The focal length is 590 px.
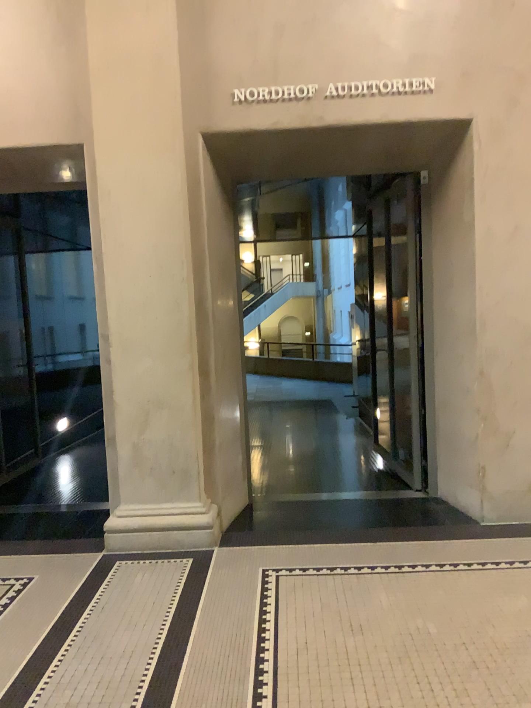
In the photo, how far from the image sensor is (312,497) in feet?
15.4

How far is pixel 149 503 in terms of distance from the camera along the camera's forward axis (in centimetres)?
387

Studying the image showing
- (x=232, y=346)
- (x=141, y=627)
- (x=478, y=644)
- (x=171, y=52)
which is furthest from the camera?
(x=232, y=346)

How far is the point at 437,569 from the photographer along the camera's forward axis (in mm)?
3295

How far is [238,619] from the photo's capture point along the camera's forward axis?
287cm

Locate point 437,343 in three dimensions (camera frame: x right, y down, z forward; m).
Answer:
(1.32, -0.03, 4.48)

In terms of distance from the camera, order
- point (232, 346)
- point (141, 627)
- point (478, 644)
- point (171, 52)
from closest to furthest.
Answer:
point (478, 644)
point (141, 627)
point (171, 52)
point (232, 346)

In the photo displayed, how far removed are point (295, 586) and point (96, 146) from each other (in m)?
2.90

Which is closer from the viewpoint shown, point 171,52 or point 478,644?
point 478,644

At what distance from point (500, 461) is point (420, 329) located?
3.93ft

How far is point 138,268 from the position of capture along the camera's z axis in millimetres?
3773

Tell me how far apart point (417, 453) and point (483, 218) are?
6.34 ft

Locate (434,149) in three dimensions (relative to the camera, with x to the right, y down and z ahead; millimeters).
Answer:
(1189, -1378, 4109)

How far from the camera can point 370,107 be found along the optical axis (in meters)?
3.81

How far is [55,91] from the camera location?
3898mm

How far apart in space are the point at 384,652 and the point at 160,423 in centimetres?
196

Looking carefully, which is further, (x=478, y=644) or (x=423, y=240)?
(x=423, y=240)

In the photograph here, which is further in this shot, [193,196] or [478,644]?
[193,196]

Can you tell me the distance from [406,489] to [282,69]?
328 centimetres

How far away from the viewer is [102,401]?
13.3ft

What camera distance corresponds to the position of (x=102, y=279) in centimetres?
381

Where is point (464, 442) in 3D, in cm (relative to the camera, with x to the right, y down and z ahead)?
(143, 69, 420)

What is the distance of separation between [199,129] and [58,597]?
2.95 metres
